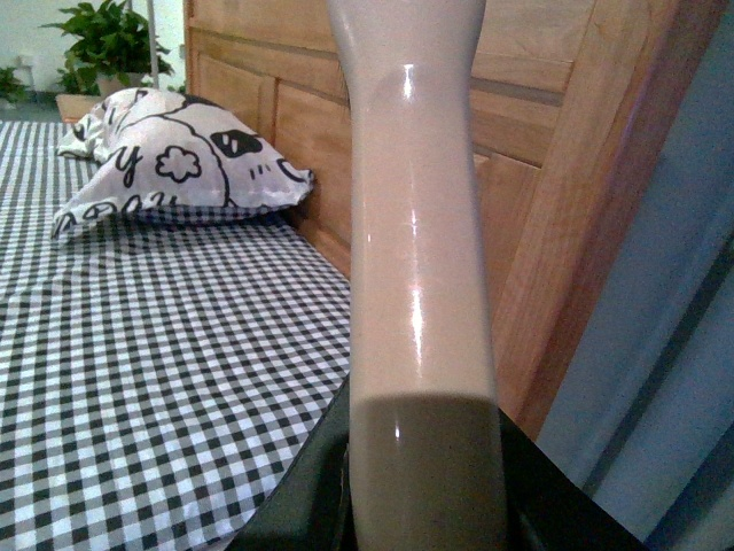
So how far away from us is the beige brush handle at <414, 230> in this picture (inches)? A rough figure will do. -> around 3in
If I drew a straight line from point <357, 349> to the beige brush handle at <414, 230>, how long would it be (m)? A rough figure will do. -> around 0.02m
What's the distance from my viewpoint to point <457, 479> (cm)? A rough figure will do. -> around 6cm
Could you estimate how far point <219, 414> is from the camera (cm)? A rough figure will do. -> around 43cm
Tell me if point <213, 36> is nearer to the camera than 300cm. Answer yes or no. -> yes
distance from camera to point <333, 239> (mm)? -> around 773mm
